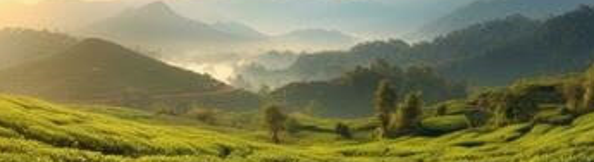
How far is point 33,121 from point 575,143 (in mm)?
41206

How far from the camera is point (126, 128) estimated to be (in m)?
71.8

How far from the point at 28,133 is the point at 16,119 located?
17.7ft

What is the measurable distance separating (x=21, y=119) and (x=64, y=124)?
6.25 meters

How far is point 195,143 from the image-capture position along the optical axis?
219 ft

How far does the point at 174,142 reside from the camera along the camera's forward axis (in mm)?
62535

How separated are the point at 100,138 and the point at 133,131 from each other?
1774 cm

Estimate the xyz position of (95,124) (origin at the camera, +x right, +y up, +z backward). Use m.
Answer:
(-18.94, -4.11, -64.72)

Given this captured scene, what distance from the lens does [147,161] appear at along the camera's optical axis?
38.5 meters

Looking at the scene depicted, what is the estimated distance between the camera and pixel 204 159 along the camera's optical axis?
4577 cm

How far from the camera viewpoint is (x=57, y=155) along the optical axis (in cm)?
3251

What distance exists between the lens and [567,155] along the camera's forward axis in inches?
1645

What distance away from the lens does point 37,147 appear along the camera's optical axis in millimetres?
37294

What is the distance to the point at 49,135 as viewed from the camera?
47.2 metres

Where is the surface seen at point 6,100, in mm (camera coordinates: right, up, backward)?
(-32344, -2171, -75344)

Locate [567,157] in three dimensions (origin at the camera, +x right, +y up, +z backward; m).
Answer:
(13.63, -3.93, -38.36)
